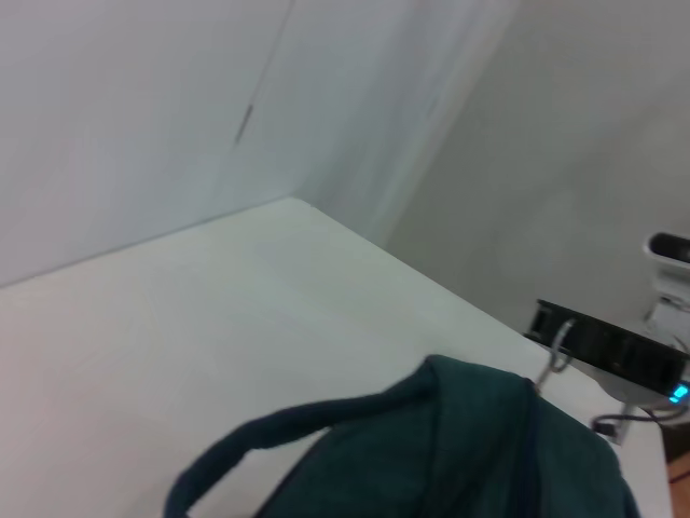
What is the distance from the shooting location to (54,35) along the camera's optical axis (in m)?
0.398

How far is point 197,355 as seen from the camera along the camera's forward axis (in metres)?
0.543

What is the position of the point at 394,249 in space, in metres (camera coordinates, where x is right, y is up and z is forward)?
(0.155, 0.035, 1.814)

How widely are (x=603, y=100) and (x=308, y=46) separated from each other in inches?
41.81

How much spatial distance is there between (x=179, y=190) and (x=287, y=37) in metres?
0.185

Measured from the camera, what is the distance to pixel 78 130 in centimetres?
46.6

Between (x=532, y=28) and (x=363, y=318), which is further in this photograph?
(x=532, y=28)

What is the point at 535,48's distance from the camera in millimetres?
1563

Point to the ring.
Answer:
[557, 359]

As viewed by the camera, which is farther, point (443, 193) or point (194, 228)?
point (443, 193)

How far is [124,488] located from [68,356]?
11.8 cm

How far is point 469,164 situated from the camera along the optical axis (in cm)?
168.4

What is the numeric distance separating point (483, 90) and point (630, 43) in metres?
0.334

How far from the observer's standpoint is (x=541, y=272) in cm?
170.5

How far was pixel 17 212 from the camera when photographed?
1.515ft

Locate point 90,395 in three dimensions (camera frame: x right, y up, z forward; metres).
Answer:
(-0.170, -0.092, 0.455)

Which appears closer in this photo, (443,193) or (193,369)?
(193,369)

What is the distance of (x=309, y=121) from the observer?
0.830 m
